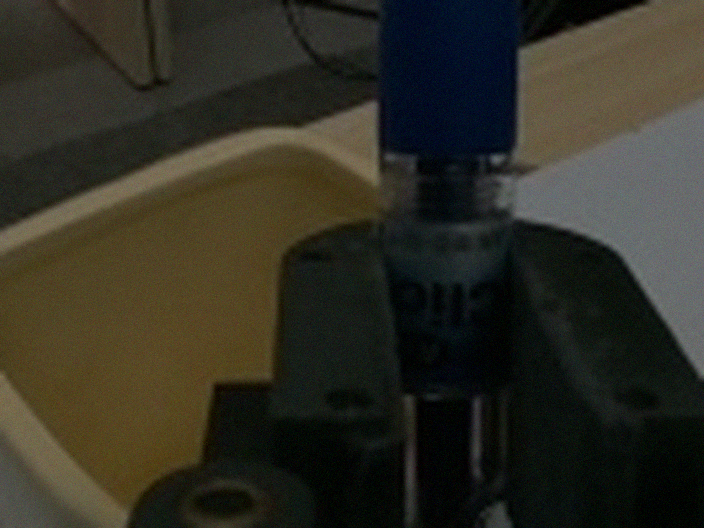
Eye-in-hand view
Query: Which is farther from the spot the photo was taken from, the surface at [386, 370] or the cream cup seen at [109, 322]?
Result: The cream cup seen at [109, 322]
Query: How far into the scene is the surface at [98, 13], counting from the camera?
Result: ~191.3 cm
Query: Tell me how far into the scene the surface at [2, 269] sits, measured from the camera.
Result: ~20.2 cm
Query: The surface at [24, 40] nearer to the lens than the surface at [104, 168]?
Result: No
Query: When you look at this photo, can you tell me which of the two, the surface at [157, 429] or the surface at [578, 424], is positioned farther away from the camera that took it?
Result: The surface at [157, 429]
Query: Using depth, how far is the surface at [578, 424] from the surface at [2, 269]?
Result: ~14.5 cm
